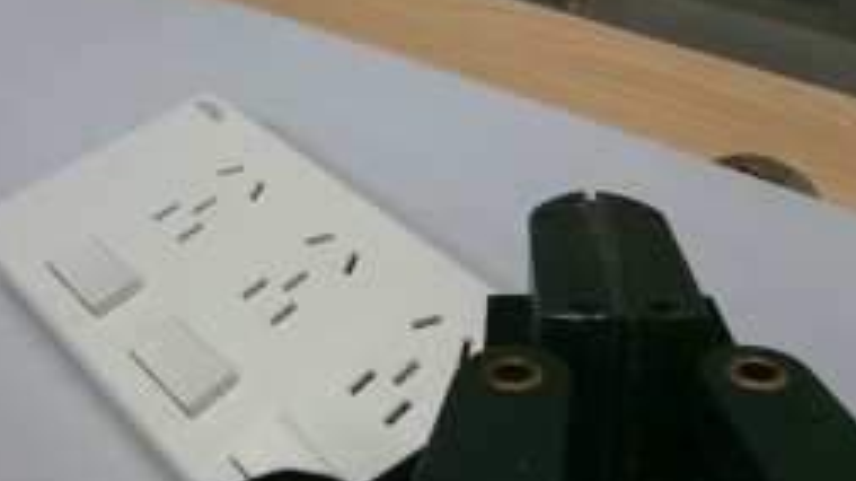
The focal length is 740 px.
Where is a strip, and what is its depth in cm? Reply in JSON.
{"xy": [214, 309], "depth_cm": 19.6}
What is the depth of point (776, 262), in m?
0.244
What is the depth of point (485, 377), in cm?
7.1
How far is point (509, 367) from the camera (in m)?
0.074
